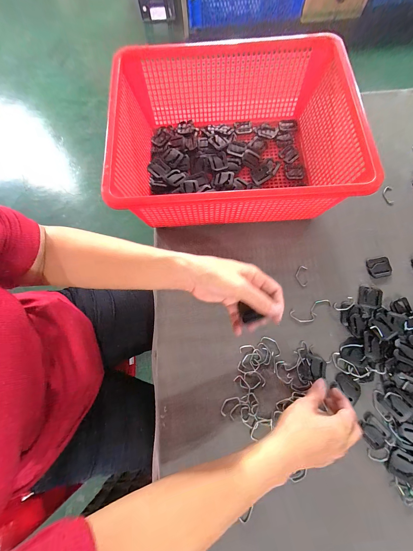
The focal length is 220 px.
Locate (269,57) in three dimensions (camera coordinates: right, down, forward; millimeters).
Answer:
(112, -388, 389)

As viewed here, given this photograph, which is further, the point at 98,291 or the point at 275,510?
the point at 98,291

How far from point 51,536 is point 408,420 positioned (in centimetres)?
45.2

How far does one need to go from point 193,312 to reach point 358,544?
0.365 metres

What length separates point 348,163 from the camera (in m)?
0.341

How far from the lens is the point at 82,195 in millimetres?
1229

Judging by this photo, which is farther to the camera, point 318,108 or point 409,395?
point 318,108

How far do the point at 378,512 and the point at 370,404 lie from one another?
127 mm

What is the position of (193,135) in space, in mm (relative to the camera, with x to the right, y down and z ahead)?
(-27, -294, 460)

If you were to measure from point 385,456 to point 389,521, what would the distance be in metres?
0.071

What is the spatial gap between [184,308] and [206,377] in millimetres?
115

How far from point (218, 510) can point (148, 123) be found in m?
0.608

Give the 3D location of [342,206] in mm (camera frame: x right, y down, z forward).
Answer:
(250, -128, 402)

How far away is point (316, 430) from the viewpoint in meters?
0.249

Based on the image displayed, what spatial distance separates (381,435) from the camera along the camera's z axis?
31.7 cm

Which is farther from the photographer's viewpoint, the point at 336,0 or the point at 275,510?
the point at 336,0

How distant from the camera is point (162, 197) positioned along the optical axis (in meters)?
0.283

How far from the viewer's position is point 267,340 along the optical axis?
0.356 meters

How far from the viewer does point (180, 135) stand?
0.452 meters

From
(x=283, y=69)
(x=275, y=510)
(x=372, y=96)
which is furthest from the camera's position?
(x=372, y=96)

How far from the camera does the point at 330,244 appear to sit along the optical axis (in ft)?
1.293

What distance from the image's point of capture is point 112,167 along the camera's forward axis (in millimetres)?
306

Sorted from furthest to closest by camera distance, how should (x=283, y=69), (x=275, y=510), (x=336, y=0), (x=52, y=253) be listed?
(x=336, y=0) > (x=283, y=69) > (x=275, y=510) > (x=52, y=253)
